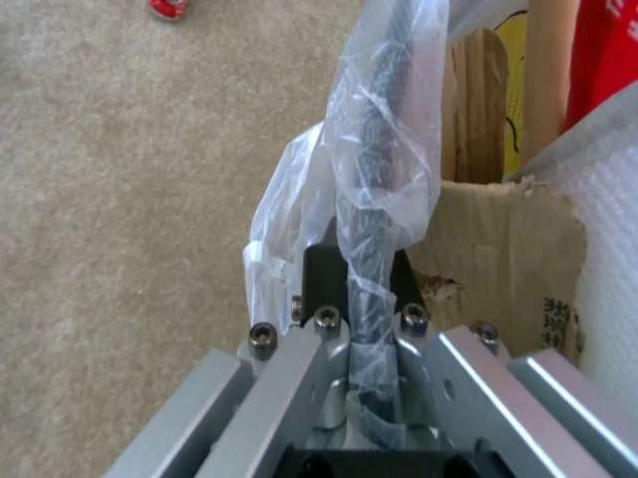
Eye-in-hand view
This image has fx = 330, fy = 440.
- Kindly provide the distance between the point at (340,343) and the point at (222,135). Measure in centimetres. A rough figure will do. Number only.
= 38
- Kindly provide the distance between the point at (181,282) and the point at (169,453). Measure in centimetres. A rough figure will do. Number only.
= 32
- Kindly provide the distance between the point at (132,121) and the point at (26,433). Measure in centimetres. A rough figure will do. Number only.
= 27
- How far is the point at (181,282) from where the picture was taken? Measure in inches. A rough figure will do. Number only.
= 14
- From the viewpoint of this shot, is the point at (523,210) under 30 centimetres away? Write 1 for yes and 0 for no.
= 1
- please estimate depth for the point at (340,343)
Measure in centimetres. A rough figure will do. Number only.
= 10
